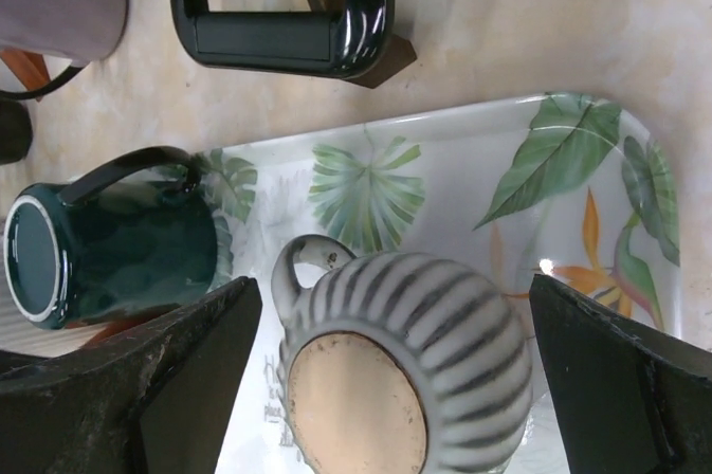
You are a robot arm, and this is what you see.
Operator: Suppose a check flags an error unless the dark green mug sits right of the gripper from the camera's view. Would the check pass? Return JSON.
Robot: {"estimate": "no"}
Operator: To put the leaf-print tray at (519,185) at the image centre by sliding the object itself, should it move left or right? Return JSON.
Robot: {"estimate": "left"}
